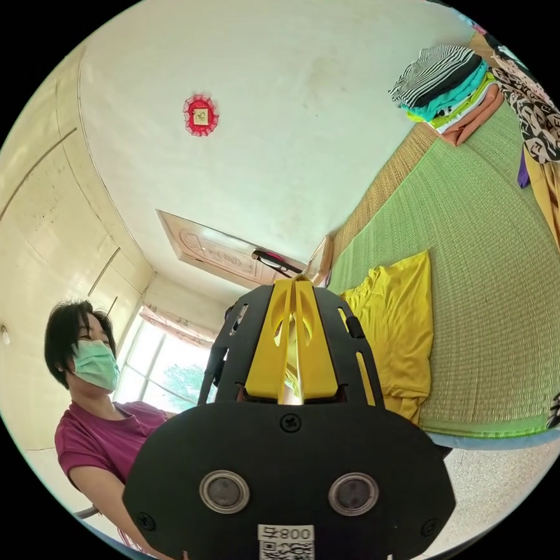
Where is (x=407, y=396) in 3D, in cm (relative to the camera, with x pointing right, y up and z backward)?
(21.5, -19.6, -21.5)

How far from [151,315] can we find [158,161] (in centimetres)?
273.0

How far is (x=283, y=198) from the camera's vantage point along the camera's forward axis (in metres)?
1.069

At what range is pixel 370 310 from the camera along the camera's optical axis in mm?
477

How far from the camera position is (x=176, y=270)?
2.711 m

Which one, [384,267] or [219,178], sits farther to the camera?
[219,178]

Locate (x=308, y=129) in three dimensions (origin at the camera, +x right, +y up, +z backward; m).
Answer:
(0.126, 0.710, -0.663)

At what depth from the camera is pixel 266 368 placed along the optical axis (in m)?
0.065

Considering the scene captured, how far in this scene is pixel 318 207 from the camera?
3.404 ft

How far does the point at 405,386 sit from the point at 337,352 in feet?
0.980

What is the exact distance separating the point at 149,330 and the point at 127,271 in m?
1.339

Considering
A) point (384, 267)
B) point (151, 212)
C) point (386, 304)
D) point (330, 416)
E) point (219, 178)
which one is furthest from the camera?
point (151, 212)

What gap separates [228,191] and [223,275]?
142.3 centimetres

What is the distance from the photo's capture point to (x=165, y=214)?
1579 millimetres

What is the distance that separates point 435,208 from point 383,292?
263mm

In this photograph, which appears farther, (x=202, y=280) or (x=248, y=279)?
(x=202, y=280)

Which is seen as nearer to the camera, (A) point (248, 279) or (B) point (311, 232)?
(B) point (311, 232)

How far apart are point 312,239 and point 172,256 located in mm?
2086

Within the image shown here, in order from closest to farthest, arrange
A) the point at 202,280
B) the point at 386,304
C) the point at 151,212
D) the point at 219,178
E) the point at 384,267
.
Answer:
1. the point at 386,304
2. the point at 384,267
3. the point at 219,178
4. the point at 151,212
5. the point at 202,280

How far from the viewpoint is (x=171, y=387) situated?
8.974 ft

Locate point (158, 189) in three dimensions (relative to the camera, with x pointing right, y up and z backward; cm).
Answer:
(-108.8, 81.1, -127.4)

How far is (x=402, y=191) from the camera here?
0.483 m

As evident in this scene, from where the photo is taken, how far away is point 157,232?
6.230ft
